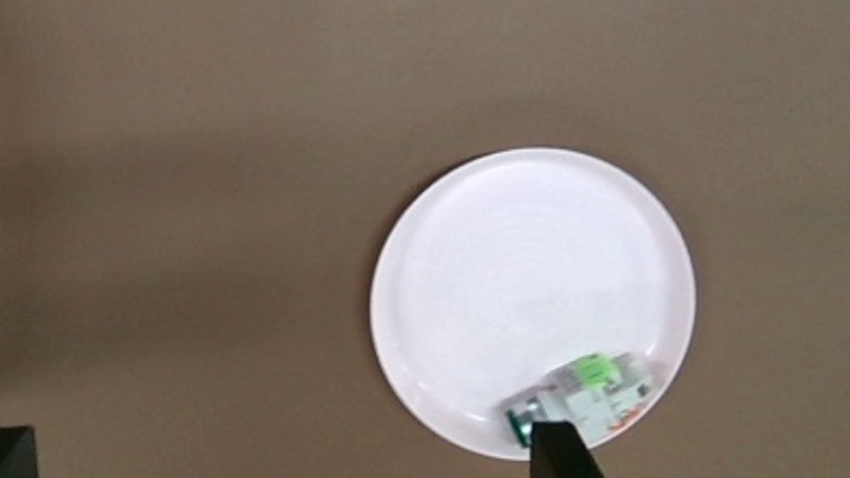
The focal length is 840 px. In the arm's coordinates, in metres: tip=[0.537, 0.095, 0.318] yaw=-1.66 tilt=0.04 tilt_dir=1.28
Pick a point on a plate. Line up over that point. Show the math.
Plate: pixel (535, 262)
Where the gripper would land: (335, 177)
Offset right in the image ~ 0.115 m
Offset up in the image ~ -0.052 m
Image right, in the arm's axes = (cos(yaw), sin(yaw)) = (cos(-1.66), sin(-1.66)) = (-0.089, -0.996)
Image up, in the arm's axes = (-sin(yaw), cos(yaw)) = (0.996, -0.089)
Move = offset right * image right + offset up * image up = 0.115 * (-0.089, -0.996) + (-0.052) * (0.996, -0.089) = (-0.062, -0.110) m
New position = tip + move = (0.537, 0.095) + (-0.062, -0.110) = (0.475, -0.015) m
Length of the move = sqrt((-0.062)**2 + (-0.110)**2) = 0.126 m
Already lined up (within 0.02 m)? 0.126 >= 0.02, so no
